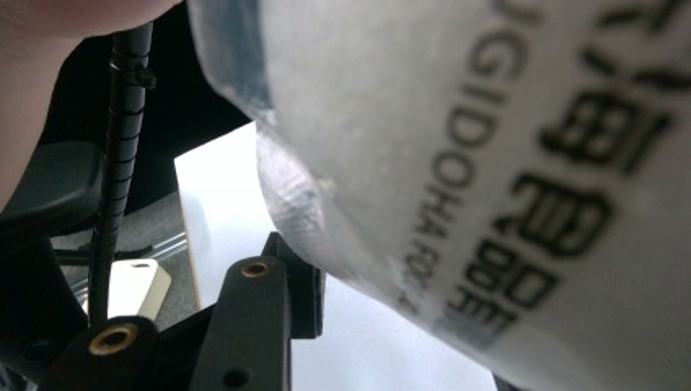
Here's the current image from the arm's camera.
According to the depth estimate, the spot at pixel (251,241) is 10.9 inches from the camera.
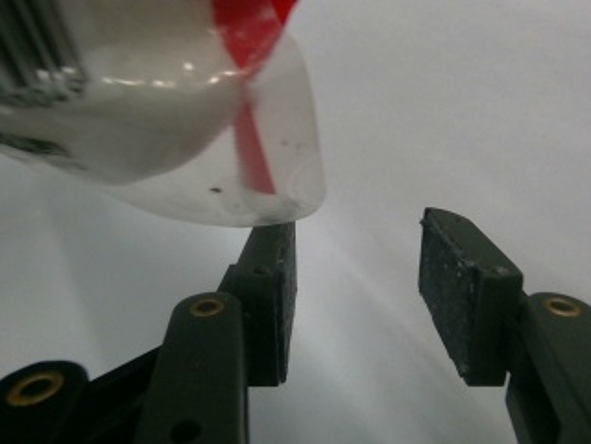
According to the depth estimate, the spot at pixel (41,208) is 9.7 inches from the camera.
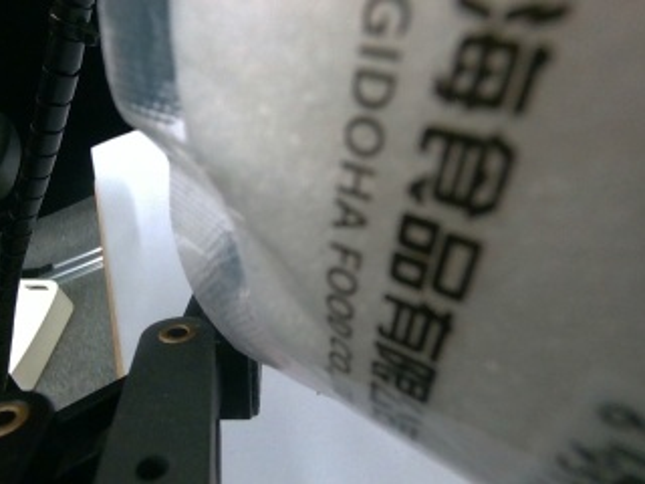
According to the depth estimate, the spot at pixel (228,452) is 7.5 inches from the camera.
